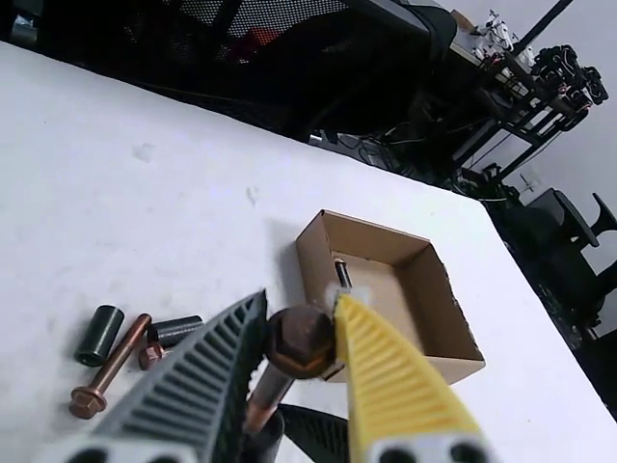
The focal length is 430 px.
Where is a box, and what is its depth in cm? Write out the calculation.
Position in the image: (371, 229)
Edge pixels: (300, 233), (471, 330)
Span in the image = √((471 - 300)² + (330 - 233)²) = 197 px
True span ≈ 18.9 cm
Depth = focal length · true span / span in the image = 430 · 18.9 / 197 = 41.3 cm
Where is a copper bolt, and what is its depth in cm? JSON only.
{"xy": [300, 340], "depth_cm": 11.3}
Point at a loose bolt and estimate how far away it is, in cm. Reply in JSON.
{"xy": [114, 365], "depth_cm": 26.0}
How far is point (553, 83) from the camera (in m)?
2.052
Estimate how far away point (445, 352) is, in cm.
43.3
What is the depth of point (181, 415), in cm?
8.4
